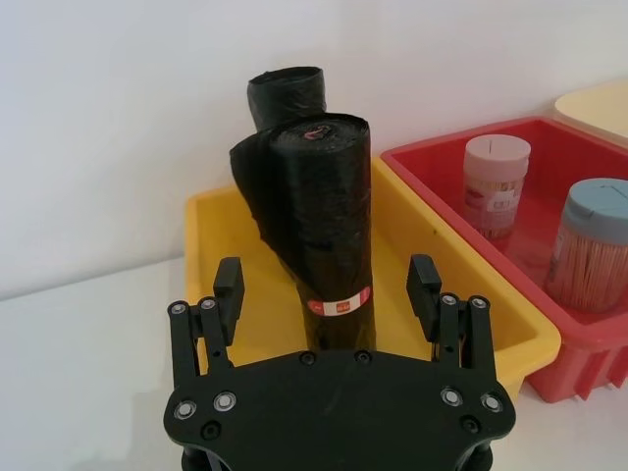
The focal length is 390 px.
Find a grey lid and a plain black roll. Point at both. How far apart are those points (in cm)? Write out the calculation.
Grey lid: pixel (596, 206), depth ≈ 25.4 cm
Plain black roll: pixel (285, 95), depth ≈ 25.5 cm
Gap across the image ≈ 21.9 cm
Depth gap = 25.5 − 25.4 = 0.1 cm
Total distance = √(gap across the image² + depth gap²) = √(21.9² + 0.1²) = 21.9 cm
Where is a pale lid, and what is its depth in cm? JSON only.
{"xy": [496, 157], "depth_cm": 32.4}
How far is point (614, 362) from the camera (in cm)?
23.3
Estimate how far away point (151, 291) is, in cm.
39.2
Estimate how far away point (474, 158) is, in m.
0.33
